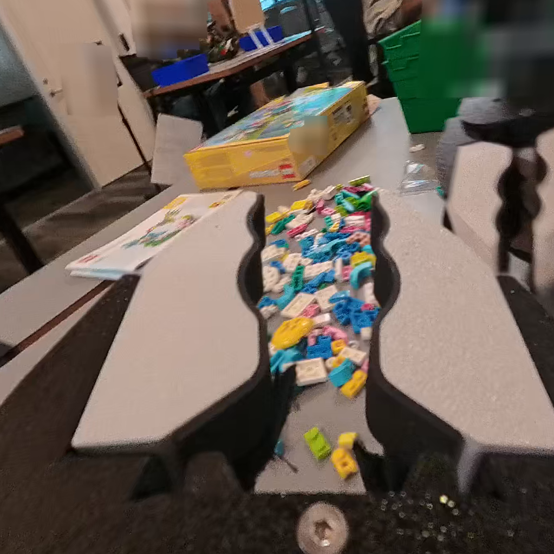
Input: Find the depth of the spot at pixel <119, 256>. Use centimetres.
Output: 51.9
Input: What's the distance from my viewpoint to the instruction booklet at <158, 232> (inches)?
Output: 22.1
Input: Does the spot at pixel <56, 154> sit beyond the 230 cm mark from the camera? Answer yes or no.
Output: yes
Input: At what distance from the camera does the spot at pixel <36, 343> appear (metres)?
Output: 0.432
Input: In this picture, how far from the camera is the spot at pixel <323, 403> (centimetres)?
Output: 25.1
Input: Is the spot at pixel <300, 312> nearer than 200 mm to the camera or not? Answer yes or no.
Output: no
